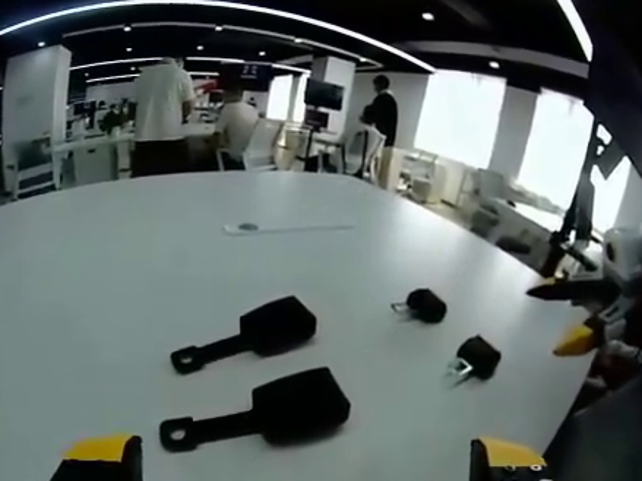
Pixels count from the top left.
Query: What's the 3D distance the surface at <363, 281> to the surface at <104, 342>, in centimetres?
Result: 38 cm.
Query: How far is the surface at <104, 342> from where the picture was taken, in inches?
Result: 10 in.
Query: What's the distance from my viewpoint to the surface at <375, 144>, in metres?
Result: 3.03 m.
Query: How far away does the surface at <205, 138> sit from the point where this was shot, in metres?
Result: 2.78 m.
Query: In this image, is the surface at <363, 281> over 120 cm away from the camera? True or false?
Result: False.
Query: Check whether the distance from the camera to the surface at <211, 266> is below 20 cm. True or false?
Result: False.
